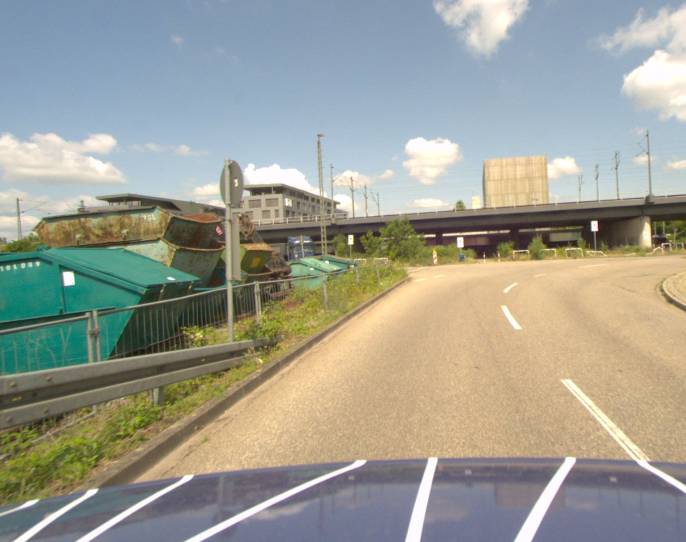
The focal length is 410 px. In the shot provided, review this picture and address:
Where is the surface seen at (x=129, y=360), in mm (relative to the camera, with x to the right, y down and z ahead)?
(-3317, 1439, 7733)

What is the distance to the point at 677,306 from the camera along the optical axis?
27.3 feet

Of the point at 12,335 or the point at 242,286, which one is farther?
the point at 242,286

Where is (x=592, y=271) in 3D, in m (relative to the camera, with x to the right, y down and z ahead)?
(12.26, 0.10, 17.82)

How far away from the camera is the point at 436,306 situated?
11.0m

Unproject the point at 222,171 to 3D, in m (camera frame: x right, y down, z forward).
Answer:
(-1.37, -1.22, 5.37)

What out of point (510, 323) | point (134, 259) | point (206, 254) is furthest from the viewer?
point (206, 254)

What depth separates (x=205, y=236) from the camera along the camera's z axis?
10296mm

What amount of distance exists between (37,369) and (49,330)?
1.95 feet

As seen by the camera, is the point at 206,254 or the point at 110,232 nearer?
the point at 110,232

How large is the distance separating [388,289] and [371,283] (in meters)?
1.41

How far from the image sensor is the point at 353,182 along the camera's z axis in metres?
71.2

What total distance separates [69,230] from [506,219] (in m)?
51.7

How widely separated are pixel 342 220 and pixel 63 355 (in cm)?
5496

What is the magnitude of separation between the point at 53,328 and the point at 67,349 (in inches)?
14.7

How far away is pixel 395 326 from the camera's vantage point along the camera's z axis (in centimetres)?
884

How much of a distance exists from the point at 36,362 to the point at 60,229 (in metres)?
3.68

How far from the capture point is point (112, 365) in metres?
7.37

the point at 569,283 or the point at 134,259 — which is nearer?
the point at 134,259

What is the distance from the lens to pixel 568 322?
7720mm

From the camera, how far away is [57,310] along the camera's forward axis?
7176mm

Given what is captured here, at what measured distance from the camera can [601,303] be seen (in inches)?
382

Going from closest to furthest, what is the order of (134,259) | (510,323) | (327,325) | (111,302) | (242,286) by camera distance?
(111,302) < (510,323) < (327,325) < (134,259) < (242,286)
